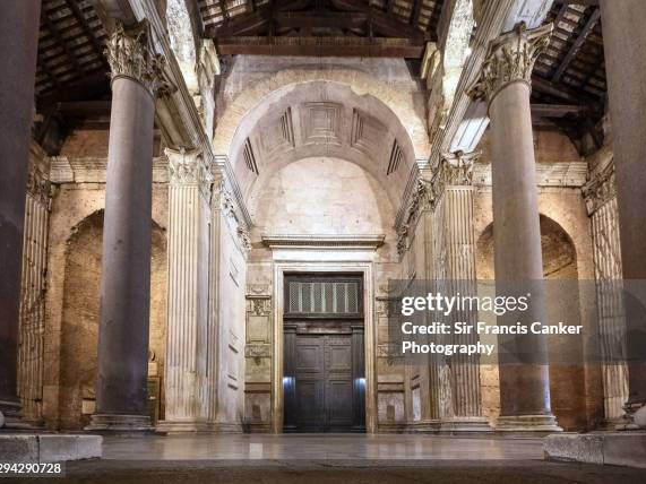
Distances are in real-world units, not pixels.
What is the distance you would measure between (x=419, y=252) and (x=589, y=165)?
4.33 metres

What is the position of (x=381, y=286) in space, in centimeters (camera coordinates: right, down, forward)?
(168, 127, 2057)

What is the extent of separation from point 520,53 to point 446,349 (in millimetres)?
6557

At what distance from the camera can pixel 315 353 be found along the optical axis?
68.4ft

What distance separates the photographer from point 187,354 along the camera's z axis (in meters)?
13.2

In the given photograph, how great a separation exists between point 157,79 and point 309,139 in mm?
10411

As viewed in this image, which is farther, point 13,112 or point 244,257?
point 244,257

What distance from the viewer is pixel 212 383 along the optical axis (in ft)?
48.0

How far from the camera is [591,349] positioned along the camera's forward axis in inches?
662

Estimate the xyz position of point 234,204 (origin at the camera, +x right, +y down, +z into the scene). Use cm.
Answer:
(-213, -92, 1748)

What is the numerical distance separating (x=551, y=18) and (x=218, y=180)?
7352mm

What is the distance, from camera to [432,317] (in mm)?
16006

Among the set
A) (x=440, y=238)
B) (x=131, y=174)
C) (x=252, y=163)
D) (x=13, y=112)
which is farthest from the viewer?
(x=252, y=163)

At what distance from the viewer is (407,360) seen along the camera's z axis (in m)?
18.6

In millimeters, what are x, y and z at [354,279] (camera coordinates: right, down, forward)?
(923, 1104, 21043)

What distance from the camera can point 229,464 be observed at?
355 cm

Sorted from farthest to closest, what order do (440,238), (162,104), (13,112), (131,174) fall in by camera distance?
(440,238), (162,104), (131,174), (13,112)

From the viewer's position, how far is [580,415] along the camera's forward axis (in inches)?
627

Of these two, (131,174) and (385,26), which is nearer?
(131,174)

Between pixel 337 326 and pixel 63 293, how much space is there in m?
7.97

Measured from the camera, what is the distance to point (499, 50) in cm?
970

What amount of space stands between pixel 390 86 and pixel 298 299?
7.10 meters

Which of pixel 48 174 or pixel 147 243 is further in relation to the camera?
pixel 48 174
